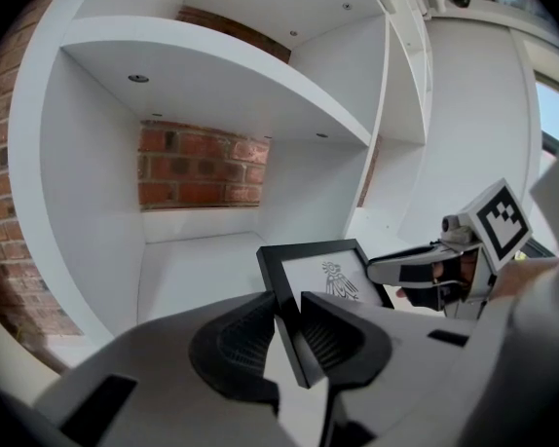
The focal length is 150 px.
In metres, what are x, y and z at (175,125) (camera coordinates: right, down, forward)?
(-0.232, -0.215, 0.250)

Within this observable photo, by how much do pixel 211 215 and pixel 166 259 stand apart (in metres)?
0.130

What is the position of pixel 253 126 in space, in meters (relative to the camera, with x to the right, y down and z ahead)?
(-0.038, -0.139, 0.186)

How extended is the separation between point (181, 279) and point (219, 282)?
0.198ft

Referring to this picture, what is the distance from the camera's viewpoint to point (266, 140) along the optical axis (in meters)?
0.391

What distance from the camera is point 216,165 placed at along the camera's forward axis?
1.133 feet

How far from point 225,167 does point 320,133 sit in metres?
0.285

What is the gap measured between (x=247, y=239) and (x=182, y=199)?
0.636ft

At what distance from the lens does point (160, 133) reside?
0.238 meters

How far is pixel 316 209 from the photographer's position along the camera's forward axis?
22.0cm

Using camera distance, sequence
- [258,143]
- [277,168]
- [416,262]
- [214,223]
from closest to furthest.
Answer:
[416,262] → [277,168] → [214,223] → [258,143]

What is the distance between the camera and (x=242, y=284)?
219 mm

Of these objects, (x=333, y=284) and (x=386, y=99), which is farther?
(x=386, y=99)

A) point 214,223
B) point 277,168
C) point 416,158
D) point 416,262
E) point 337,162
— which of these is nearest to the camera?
point 416,262

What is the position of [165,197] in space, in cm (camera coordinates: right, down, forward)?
(-27.6, -6.2, 30.2)

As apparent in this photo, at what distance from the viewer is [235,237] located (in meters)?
0.346

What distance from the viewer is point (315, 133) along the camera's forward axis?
0.533 feet

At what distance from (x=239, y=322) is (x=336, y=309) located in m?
0.053

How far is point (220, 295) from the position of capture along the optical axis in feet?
0.628

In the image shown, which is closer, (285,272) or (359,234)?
(285,272)

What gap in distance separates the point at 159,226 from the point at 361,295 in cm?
35.4

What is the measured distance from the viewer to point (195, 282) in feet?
0.655

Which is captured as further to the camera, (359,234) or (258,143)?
(359,234)
